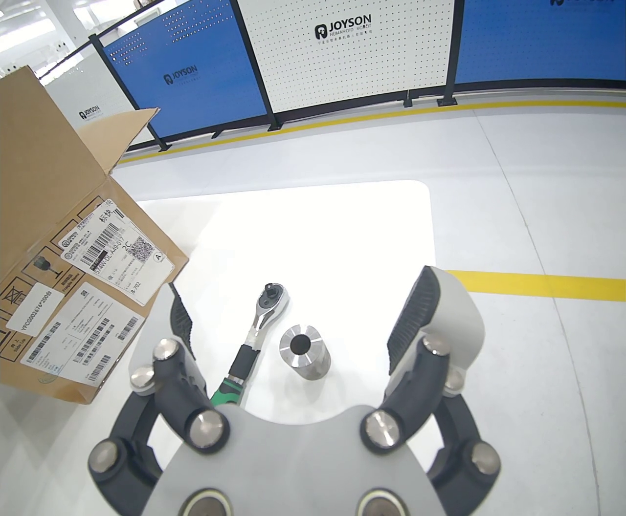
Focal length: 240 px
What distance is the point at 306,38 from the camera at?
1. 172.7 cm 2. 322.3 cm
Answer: 1
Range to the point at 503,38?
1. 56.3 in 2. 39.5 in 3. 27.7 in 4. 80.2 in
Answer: 1
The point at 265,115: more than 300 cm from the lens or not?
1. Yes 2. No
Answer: 2
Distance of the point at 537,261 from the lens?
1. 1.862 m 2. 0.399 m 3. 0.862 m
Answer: 3
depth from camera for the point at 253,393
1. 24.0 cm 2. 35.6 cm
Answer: 1
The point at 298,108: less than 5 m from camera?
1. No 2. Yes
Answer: 2
